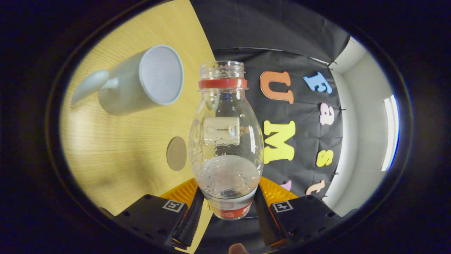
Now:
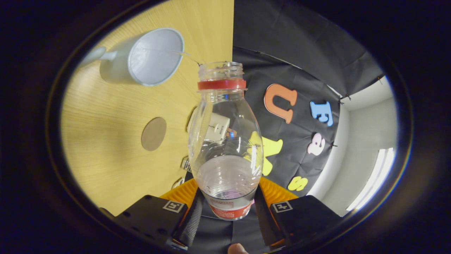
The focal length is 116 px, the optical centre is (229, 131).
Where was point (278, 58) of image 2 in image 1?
[257, 48]
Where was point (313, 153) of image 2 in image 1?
[327, 123]
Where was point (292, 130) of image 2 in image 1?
[298, 108]
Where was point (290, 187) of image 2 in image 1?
[319, 164]
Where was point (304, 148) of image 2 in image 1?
[316, 121]
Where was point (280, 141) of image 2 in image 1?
[292, 122]
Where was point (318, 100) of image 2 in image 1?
[309, 73]
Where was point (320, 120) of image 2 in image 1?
[319, 90]
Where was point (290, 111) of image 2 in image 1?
[289, 92]
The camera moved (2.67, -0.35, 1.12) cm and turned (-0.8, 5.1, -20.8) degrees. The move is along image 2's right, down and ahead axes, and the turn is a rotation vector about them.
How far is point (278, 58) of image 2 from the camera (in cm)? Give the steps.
Same point in image 1: (257, 48)
Lens distortion: too large to triangulate
Depth by eye: about 82.1 cm
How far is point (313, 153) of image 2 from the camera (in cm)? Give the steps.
Same point in image 1: (327, 123)
Lens distortion: too large to triangulate
Depth by eye: about 92.7 cm
